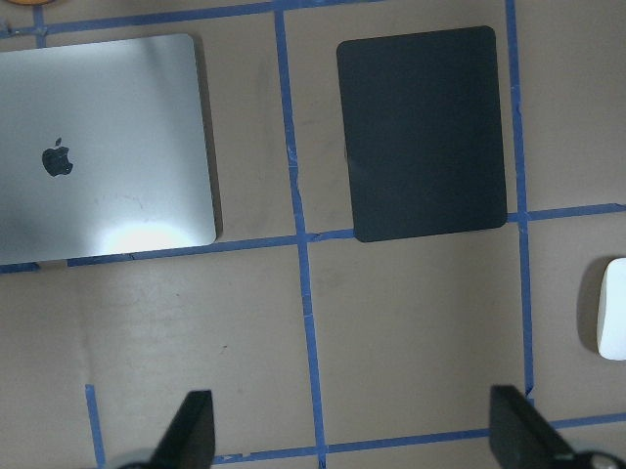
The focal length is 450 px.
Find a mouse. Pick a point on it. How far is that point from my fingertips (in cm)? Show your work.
Where the fingertips would meet: pixel (348, 398), depth ≈ 16.0 cm
Mouse: pixel (611, 310), depth ≈ 48.9 cm
Ahead = object depth − fingertip depth = 48.9 − 16.0 = 32.9 cm
Right of the fingertips ≈ 30.9 cm
Down from the fingertips ≈ 2.4 cm
Straight-line distance = √(ahead² + right² + down²) = √(32.9² + 30.9² + 2.4²) = 45.2 cm
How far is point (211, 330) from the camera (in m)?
0.496
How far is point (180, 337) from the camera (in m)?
0.496
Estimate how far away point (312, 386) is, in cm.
50.5
